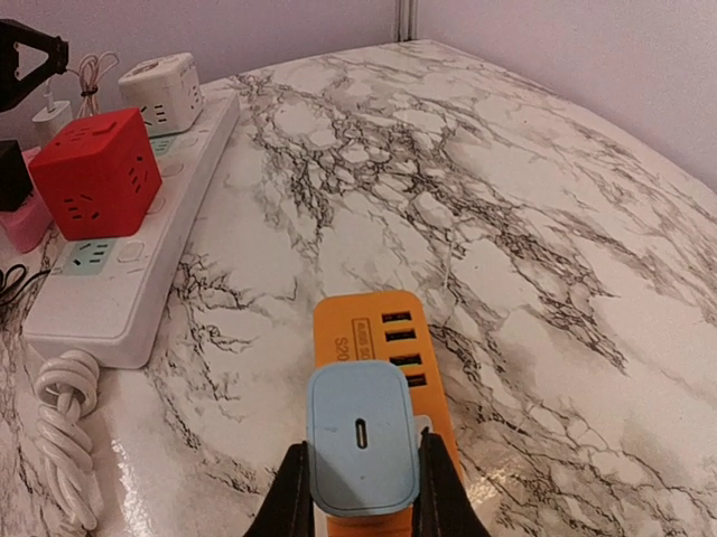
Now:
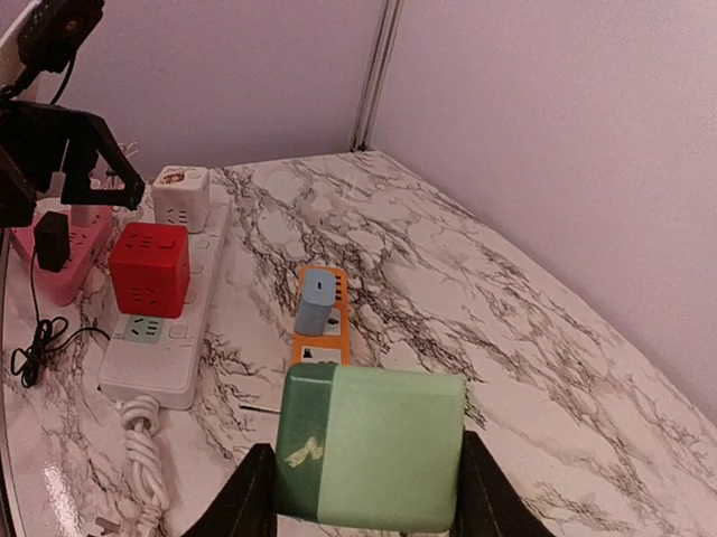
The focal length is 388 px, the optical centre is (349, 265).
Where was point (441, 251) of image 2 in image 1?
[523, 127]
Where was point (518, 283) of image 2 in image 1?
[628, 164]
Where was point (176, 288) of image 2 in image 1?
[117, 186]
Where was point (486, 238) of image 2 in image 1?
[577, 115]
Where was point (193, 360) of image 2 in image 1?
[143, 291]
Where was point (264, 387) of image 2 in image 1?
[262, 326]
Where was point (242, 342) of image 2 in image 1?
[235, 262]
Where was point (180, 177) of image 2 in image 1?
[153, 66]
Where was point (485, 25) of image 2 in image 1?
out of view
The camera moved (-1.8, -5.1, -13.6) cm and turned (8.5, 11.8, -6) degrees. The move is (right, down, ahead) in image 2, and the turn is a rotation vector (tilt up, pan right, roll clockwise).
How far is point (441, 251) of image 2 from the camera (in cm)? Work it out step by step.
Same point in image 1: (523, 127)
Lens distortion: too large to triangulate
Depth by eye ≈ 54.5 cm
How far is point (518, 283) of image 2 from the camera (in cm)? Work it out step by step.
Same point in image 1: (628, 164)
Lens distortion: too large to triangulate
Depth by eye ≈ 52.0 cm
